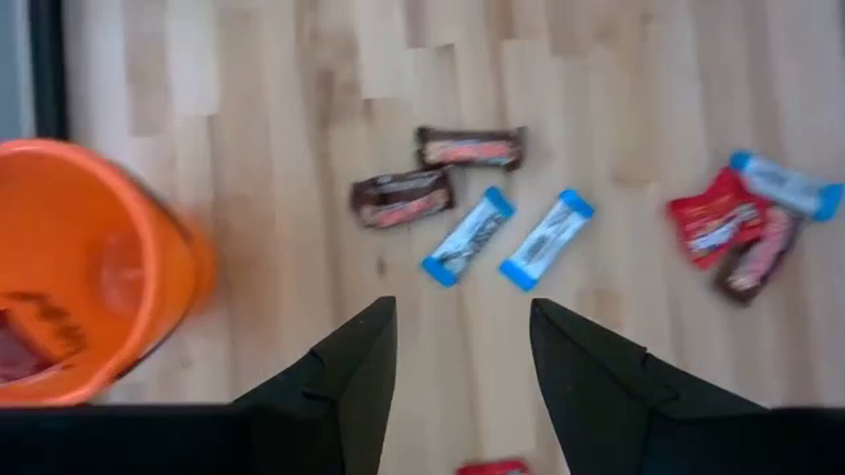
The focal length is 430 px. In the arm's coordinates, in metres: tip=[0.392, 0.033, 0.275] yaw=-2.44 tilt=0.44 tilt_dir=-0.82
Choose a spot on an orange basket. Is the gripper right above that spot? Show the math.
Orange basket: at (79, 279)
Going straight down, the gripper lands at: (445, 289)
Gap right in the picture ≈ -0.314 m
Gap up in the picture ≈ 0.010 m
Picture right, in the arm's axes = (cos(yaw), sin(yaw)) = (cos(-2.44), sin(-2.44)) = (-0.764, -0.645)
Picture up, in the arm's axes = (-sin(yaw), cos(yaw)) = (0.645, -0.764)
Move = gap right × picture right + gap up × picture up = -0.314 × (-0.764, -0.645) + 0.010 × (0.645, -0.764) = (0.246, 0.195) m
Goal = tip + move = (0.392, 0.033) + (0.246, 0.195) = (0.638, 0.228) m
Distance to move = √(0.246² + 0.195²) = 0.314 m
Lined up (within 0.02 m)? 0.314 ≥ 0.02, so no
